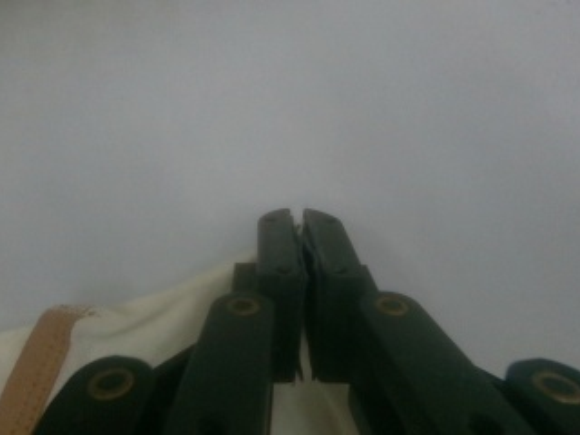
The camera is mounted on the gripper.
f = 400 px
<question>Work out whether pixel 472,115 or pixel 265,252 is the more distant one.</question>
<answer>pixel 472,115</answer>
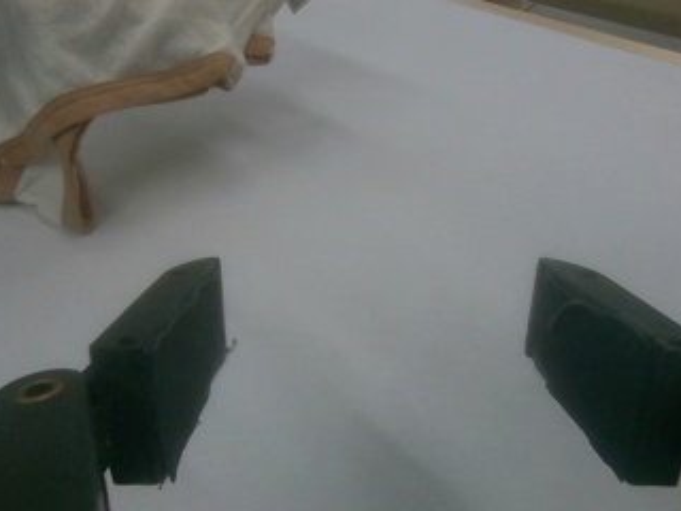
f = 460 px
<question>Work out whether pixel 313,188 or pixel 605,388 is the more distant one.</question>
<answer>pixel 313,188</answer>
